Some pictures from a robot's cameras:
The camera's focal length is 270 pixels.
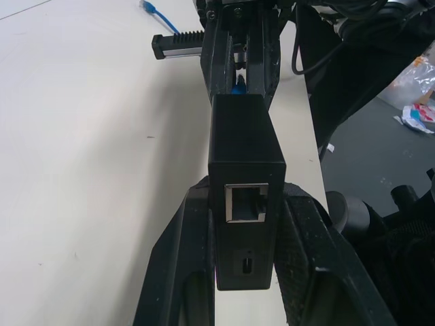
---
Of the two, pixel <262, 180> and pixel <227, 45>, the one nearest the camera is pixel <262, 180>.
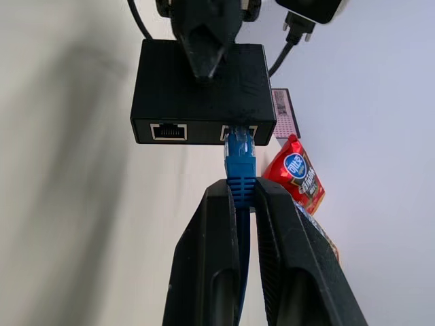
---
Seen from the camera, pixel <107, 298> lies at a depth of 15.9 centimeters.
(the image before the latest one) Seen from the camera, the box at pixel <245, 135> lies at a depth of 7.9 centimeters.
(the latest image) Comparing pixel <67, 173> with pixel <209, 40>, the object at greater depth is pixel <67, 173>.
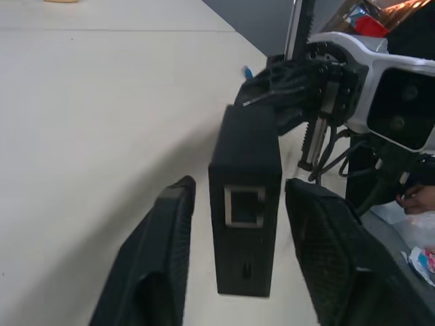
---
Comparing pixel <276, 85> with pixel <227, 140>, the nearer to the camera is pixel <227, 140>.
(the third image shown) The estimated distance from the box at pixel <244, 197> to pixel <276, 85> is 8.2 centimeters.
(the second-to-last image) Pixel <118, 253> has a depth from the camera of 17.9 centimeters.
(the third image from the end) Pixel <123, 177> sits 19.4 centimeters from the camera.
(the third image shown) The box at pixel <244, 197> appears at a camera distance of 9.0 centimeters.
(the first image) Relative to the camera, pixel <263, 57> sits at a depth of 12.9 centimeters.
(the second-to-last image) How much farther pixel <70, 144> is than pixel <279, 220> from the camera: 10.0 centimeters.
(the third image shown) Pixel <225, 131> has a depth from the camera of 10.7 centimeters.
